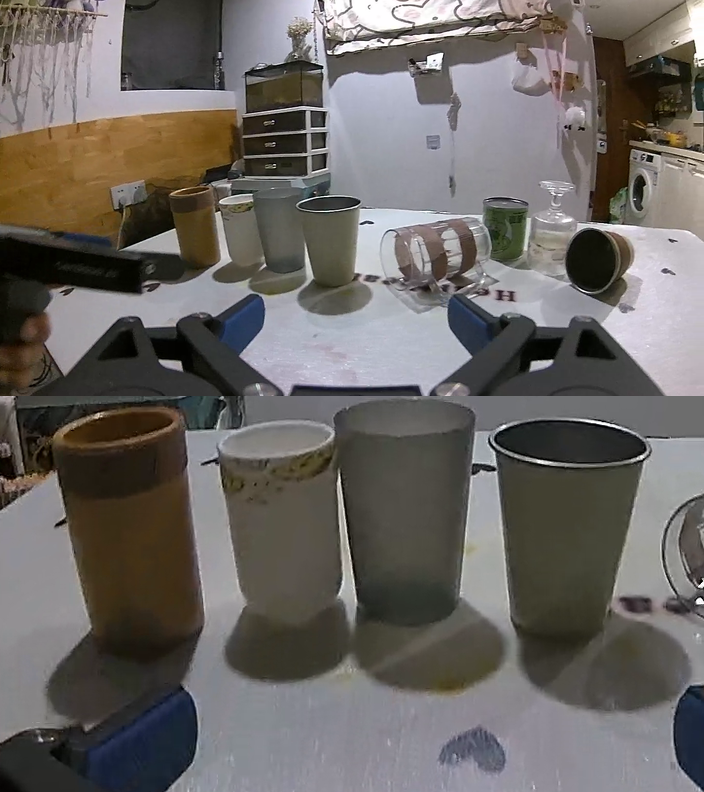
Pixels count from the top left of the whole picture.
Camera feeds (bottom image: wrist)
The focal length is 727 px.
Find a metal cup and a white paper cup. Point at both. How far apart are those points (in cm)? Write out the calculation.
Metal cup: at (569, 527), depth: about 34.3 cm
White paper cup: at (282, 533), depth: about 35.8 cm
Gap in the image plane: about 14.0 cm
Depth gap = 35.8 - 34.3 = 1.5 cm
Total distance = sqrt(gap in the image plane^2 + depth gap^2) = sqrt(14.0^2 + 1.5^2) = 14.1 cm
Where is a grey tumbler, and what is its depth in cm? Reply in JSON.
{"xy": [403, 507], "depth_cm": 35.9}
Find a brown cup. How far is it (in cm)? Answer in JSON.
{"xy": [131, 527], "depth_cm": 32.9}
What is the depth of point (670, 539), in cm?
39.5
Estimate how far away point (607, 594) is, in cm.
37.0
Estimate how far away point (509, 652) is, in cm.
36.3
